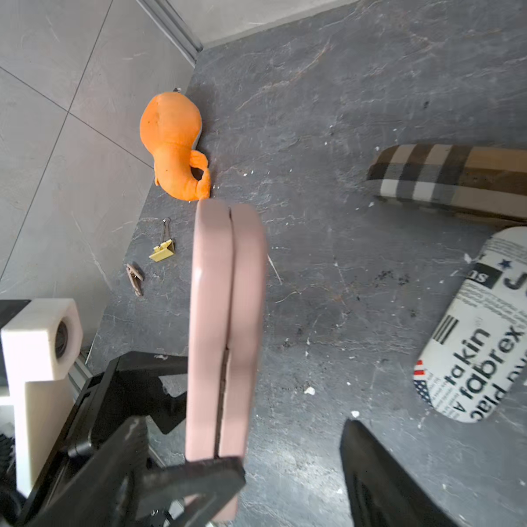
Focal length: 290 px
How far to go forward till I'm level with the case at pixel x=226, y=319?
31 mm

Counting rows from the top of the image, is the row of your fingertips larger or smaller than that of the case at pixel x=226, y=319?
Larger

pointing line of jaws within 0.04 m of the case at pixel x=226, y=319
Yes

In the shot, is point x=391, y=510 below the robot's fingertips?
Yes

